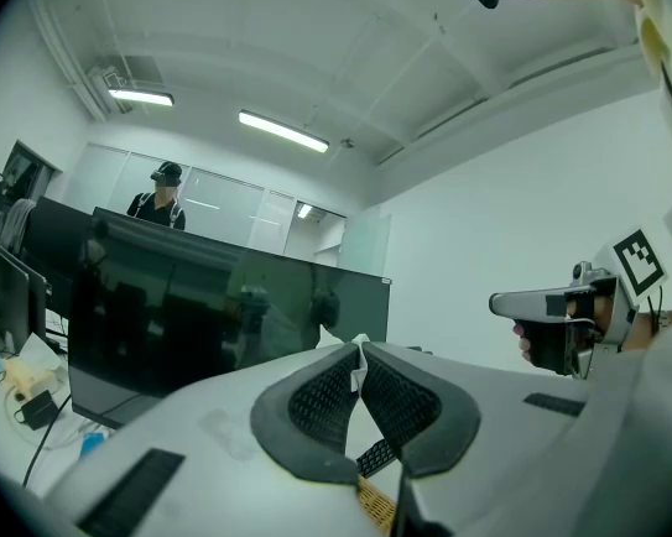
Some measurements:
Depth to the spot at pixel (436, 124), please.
I'd estimate 1.90 m.
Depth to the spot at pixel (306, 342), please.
I'd estimate 0.32 m.
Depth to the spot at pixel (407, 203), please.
I'd estimate 2.14 m.
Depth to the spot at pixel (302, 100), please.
I'd estimate 2.05 m.
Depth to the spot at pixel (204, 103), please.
I'd estimate 2.00 m.
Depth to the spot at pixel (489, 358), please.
I'd estimate 1.00 m.
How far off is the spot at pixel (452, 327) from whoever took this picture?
About 1.32 m.
